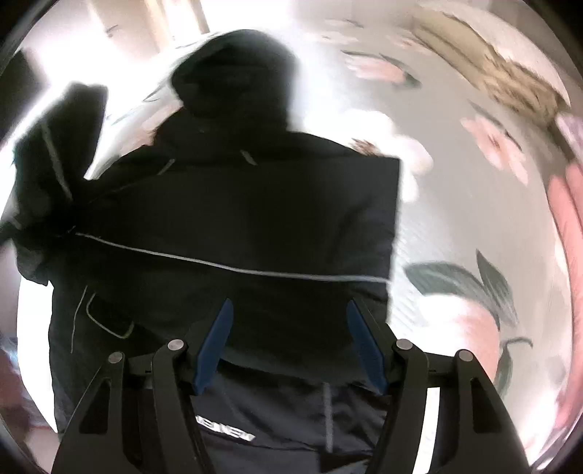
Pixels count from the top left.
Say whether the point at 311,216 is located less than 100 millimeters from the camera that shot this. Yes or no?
no
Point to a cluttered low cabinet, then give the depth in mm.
No cluttered low cabinet in view, so I can't say.
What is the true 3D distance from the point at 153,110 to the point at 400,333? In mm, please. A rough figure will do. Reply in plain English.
The distance separating the point at 153,110 and the point at 400,333 is roughly 696 millimeters.
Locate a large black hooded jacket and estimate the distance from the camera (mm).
226,219, 247 millimeters
